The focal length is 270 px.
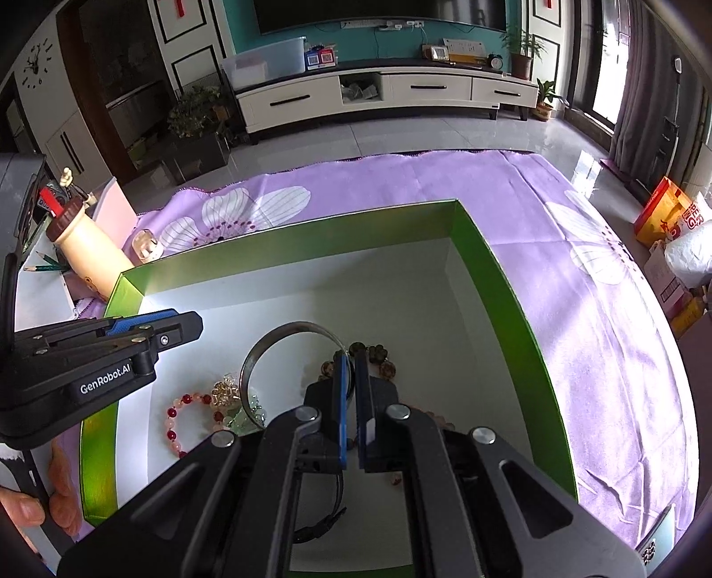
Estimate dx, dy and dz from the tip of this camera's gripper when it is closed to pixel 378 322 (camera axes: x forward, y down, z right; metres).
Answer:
(0.073, -0.012, 0.019)

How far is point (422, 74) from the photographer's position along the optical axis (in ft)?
3.99

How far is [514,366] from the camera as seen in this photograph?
125mm

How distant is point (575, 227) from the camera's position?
24.0 cm

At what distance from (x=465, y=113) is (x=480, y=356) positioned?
76.08 inches

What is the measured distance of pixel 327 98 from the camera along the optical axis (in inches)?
51.59

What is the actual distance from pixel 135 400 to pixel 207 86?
6.472ft

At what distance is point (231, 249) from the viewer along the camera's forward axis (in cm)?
17.6

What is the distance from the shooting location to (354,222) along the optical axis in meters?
0.17

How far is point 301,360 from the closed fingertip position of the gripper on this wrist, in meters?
0.07

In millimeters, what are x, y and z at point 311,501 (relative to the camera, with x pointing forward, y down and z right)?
(131, 131, -25)

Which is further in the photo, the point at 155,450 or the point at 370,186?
the point at 370,186

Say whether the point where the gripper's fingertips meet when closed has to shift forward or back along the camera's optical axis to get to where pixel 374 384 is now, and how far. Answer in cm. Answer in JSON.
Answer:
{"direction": "back", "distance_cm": 3.2}

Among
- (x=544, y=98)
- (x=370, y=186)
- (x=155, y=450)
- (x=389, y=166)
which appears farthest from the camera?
(x=544, y=98)

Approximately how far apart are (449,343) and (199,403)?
195 millimetres

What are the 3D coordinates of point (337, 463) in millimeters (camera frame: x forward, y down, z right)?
(67, 49, -4)

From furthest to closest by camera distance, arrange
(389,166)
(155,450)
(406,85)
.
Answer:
(406,85) > (389,166) > (155,450)

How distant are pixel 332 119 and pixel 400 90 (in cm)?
45.9

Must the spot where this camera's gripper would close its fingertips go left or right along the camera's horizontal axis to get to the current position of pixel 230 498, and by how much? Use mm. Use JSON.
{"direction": "left", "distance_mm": 34}

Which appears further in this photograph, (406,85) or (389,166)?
(406,85)

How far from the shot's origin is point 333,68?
1.20 metres

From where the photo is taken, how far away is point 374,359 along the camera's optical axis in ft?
0.59

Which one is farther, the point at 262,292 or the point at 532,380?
the point at 262,292

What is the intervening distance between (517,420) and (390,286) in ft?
0.45

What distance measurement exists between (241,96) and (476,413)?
172.6cm

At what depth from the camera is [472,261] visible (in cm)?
16.4

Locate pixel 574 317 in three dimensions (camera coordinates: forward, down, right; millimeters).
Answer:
(180, 25, 195)
